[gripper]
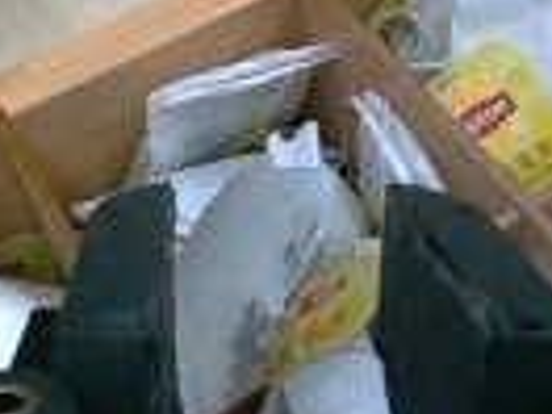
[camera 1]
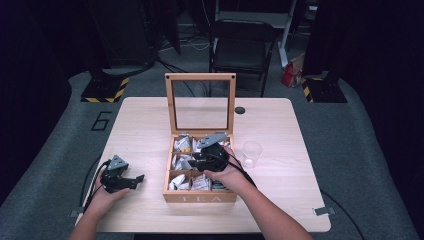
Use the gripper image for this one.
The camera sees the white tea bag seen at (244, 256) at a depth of 14 cm.
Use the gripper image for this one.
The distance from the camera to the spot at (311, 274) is 16 cm.
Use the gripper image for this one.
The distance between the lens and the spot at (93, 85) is 18 cm.
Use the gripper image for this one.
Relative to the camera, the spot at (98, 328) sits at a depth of 7 cm.
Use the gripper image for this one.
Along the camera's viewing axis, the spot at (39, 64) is 18 cm out.
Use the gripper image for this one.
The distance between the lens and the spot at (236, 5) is 19 cm.
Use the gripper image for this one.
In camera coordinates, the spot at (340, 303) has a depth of 15 cm.
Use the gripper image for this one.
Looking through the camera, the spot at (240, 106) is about 19 cm away.
